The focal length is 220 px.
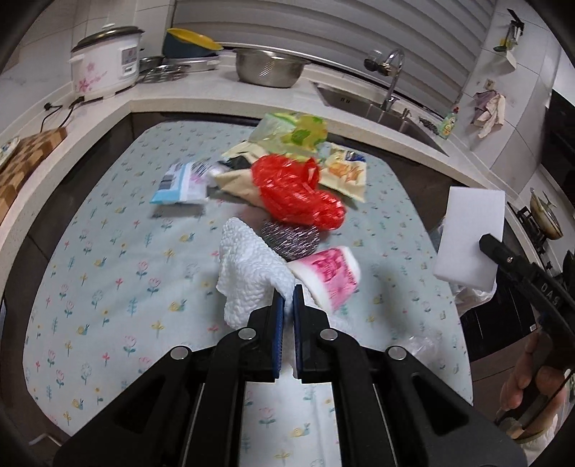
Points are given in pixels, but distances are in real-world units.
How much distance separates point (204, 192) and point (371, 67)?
800mm

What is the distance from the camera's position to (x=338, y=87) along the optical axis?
90.1 centimetres

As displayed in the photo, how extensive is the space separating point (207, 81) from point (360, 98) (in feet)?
2.340

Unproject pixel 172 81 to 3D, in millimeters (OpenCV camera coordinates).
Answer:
(-389, -512, 536)

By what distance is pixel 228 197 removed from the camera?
1.124ft

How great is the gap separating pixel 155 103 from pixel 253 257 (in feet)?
1.844

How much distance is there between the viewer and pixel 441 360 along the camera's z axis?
0.229m

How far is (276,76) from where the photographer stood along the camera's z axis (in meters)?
0.580

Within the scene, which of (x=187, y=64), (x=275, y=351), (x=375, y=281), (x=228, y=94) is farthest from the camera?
(x=187, y=64)

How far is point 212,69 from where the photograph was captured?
27.42 inches

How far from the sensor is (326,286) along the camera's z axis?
224mm

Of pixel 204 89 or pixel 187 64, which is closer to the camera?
pixel 204 89

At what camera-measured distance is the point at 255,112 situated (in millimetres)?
492

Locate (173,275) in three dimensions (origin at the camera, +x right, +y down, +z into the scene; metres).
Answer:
(-0.139, 0.051, 0.239)

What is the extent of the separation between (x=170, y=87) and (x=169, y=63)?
0.944ft

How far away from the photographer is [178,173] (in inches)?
11.20

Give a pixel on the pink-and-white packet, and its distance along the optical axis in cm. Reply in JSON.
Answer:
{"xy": [332, 277], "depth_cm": 23.4}

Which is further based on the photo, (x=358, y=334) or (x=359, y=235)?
(x=359, y=235)
